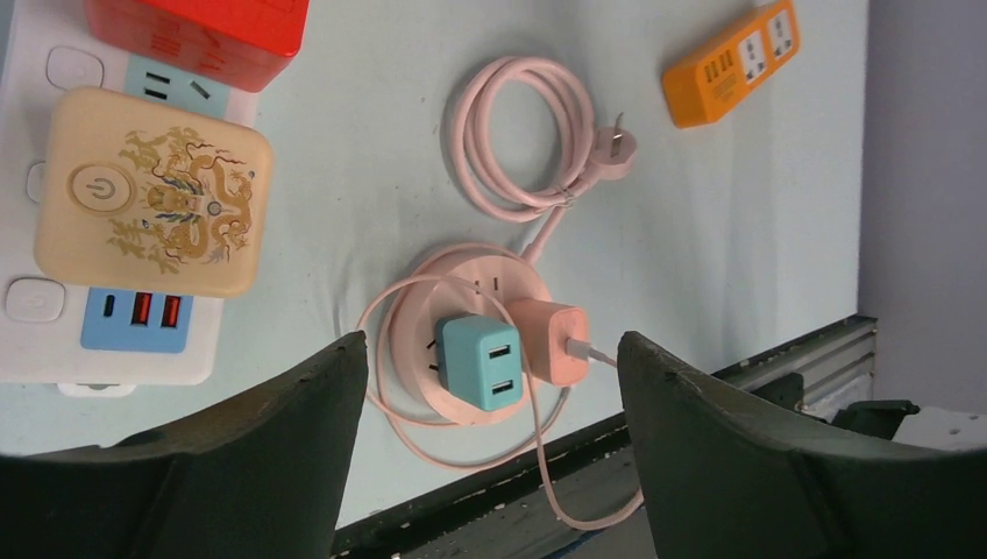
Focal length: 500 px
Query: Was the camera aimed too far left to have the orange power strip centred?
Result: Yes.
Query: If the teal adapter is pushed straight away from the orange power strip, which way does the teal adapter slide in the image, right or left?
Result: Left.
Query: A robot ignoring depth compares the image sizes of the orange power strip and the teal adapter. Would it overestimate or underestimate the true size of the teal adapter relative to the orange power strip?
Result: Overestimate.
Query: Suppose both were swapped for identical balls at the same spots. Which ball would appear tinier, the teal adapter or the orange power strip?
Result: The orange power strip.
